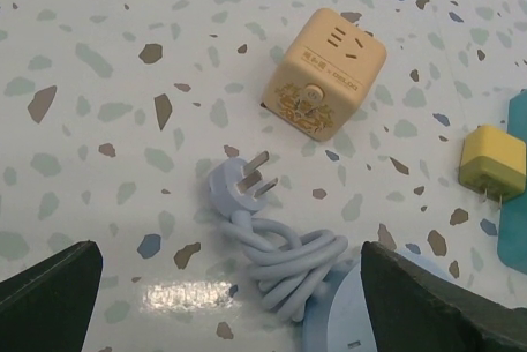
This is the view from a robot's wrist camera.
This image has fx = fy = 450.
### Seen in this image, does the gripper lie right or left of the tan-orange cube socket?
Left.

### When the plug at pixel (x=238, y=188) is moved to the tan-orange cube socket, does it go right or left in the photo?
Right.

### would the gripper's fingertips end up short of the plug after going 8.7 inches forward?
No.

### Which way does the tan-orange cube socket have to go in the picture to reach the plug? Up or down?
Down.

